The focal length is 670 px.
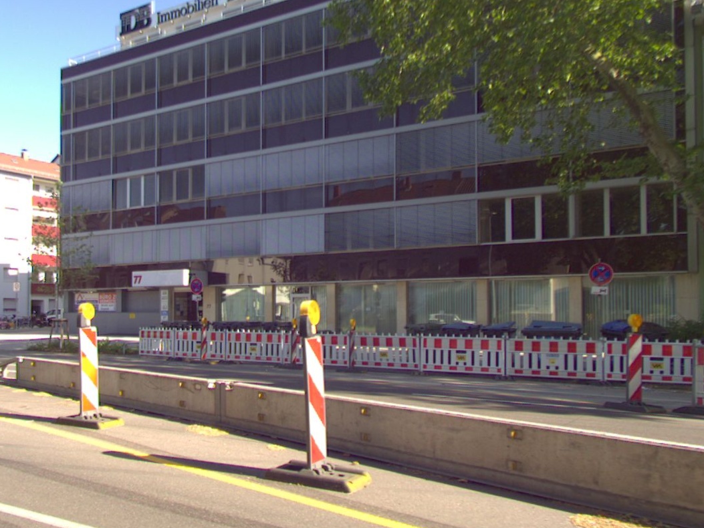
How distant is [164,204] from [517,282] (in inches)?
754

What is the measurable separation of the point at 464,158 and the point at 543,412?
20.6 metres

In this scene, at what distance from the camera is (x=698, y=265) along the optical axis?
87.0 ft

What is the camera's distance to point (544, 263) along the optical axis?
92.7 feet

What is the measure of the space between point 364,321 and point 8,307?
134 ft

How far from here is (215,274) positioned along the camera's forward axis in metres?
35.1

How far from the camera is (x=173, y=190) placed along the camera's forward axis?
120ft

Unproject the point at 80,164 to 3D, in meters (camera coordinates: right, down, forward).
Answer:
(-16.98, -6.13, 40.03)

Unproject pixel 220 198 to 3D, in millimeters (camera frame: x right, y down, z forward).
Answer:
(-7068, -3406, 35345)

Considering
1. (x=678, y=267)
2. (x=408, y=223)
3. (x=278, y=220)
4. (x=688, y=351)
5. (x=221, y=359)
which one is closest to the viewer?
(x=688, y=351)

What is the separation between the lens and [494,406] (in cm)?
1075

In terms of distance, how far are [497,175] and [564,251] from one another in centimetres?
408

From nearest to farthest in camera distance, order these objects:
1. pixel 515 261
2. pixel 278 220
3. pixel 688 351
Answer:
1. pixel 688 351
2. pixel 515 261
3. pixel 278 220

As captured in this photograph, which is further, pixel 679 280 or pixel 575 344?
pixel 679 280

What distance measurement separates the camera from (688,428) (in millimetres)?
8944

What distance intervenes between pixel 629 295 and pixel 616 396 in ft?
48.8

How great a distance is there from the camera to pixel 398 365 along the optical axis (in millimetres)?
18841

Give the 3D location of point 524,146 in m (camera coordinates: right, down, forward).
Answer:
(6.80, -4.56, 28.69)

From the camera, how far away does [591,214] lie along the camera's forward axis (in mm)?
33484

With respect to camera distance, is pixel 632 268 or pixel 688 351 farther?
pixel 632 268

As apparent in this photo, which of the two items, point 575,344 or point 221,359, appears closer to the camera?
point 575,344

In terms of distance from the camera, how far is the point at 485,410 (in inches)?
409

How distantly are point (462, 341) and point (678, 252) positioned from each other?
484 inches
